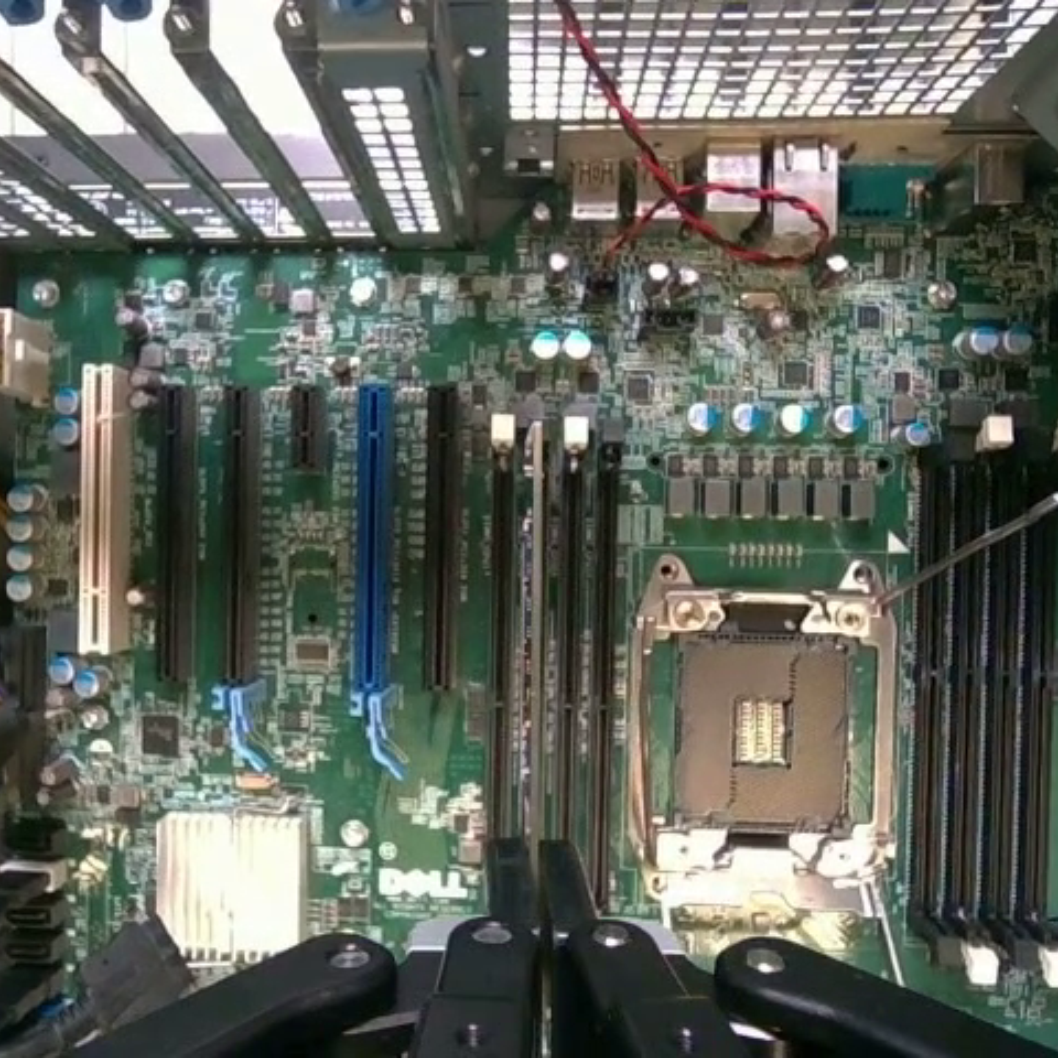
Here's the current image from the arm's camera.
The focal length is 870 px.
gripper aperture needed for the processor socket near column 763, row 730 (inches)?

~3.1in.

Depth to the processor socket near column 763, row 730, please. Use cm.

~25.7cm.

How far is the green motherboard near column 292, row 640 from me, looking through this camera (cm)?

~26.7cm.

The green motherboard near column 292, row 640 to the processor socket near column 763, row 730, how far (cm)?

~14.4cm.

